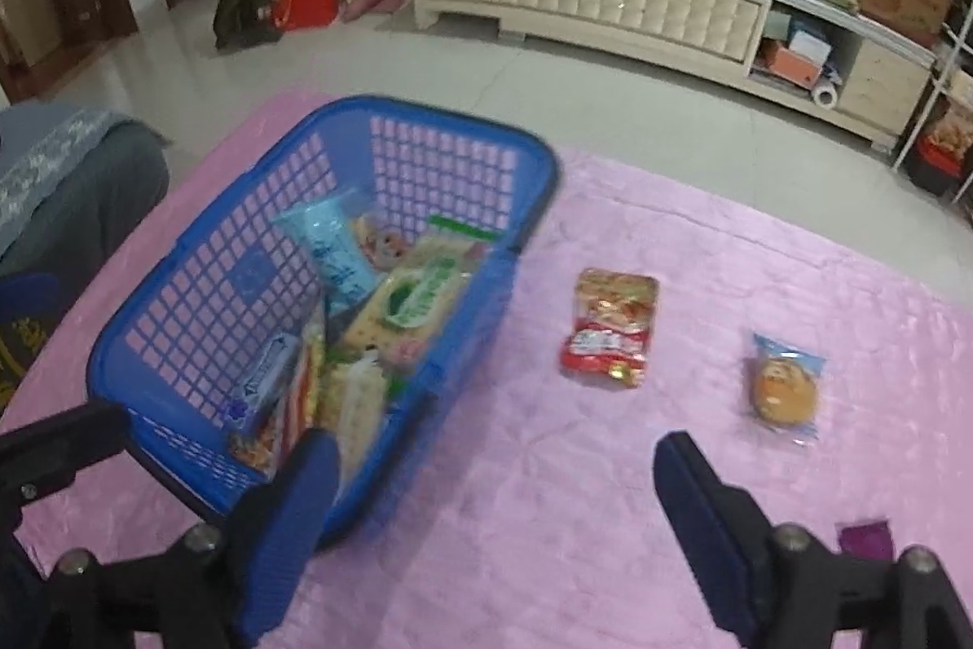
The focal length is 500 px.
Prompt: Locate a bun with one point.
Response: (785, 388)

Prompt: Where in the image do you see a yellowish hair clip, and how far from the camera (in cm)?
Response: I don't see the yellowish hair clip anywhere in the frame.

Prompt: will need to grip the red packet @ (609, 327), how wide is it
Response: Edge to edge, the red packet @ (609, 327) spans 5.8 cm.

